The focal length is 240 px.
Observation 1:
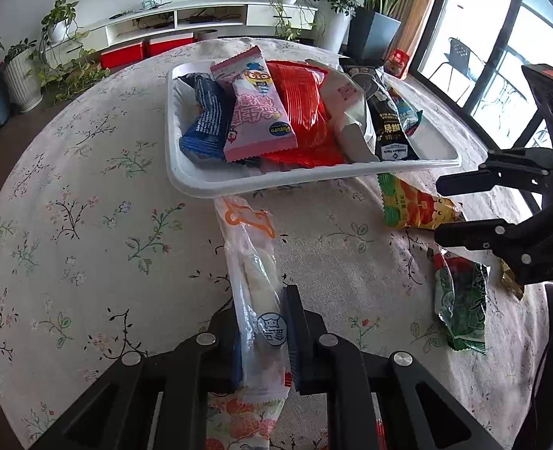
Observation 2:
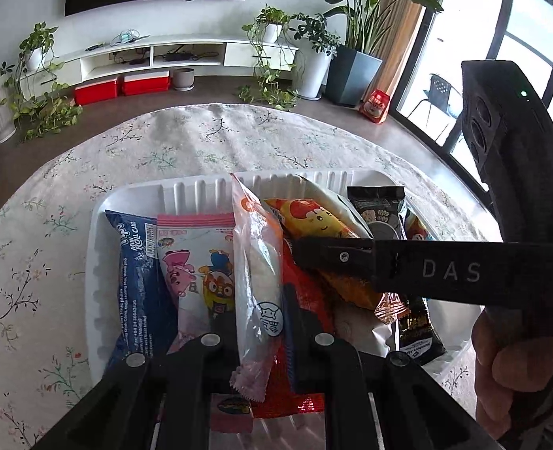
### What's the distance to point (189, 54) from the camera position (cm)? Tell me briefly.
In camera coordinates, point (189, 54) has a depth of 140.9 cm.

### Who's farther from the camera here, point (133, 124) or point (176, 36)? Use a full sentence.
In this photo, of point (133, 124) and point (176, 36), the more distant one is point (176, 36).

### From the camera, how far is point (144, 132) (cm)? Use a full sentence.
From the viewpoint of this photo, point (144, 132) is 25.8 cm away.

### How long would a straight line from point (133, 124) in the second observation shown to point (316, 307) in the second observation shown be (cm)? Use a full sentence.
The distance separating point (133, 124) in the second observation shown and point (316, 307) in the second observation shown is roughly 30.6 cm.

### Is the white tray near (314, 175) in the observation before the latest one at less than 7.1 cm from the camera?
nope

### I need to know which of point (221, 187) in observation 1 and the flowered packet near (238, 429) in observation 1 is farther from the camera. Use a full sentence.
As for point (221, 187) in observation 1 and the flowered packet near (238, 429) in observation 1, the farther away is point (221, 187) in observation 1.

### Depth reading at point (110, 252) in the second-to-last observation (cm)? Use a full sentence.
Along the camera's viewing axis, point (110, 252) in the second-to-last observation is 12.9 cm out.

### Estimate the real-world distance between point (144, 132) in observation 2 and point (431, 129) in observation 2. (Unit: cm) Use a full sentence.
The actual distance between point (144, 132) in observation 2 and point (431, 129) in observation 2 is close to 274.4 cm.

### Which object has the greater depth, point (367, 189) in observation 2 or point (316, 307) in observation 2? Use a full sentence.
Comparing point (316, 307) in observation 2 and point (367, 189) in observation 2, the more distant object is point (367, 189) in observation 2.

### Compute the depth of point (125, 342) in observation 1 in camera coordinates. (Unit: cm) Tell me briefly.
Point (125, 342) in observation 1 sits 10.3 cm from the camera.

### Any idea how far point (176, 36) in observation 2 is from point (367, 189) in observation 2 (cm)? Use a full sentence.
Point (367, 189) in observation 2 lies at a distance from point (176, 36) in observation 2 of about 188.1 cm.

